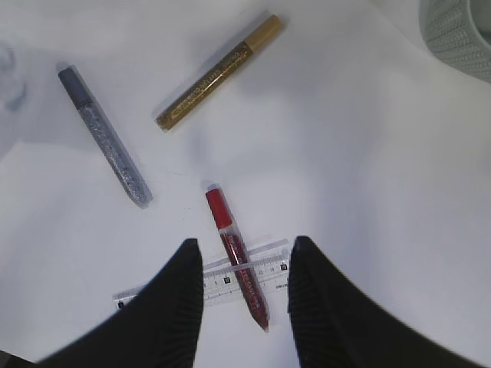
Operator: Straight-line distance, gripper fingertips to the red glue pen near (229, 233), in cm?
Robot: 20.3 centimetres.
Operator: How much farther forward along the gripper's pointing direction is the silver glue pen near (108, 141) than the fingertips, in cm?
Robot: 20.2 centimetres.
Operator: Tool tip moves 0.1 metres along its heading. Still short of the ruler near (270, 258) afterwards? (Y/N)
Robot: Y.
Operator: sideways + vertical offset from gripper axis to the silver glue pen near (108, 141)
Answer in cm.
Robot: Left: 11.0 centimetres and down: 3.6 centimetres.
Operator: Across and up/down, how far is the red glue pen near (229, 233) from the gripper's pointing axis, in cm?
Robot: Left: 1.0 centimetres and down: 10.9 centimetres.
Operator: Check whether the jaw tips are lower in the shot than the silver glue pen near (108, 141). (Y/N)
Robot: Y.
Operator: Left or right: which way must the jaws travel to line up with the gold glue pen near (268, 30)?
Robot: Right.
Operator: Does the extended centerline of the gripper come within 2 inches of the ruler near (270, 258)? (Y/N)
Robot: N.
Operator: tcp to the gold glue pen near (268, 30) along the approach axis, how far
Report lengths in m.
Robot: 0.222 metres.
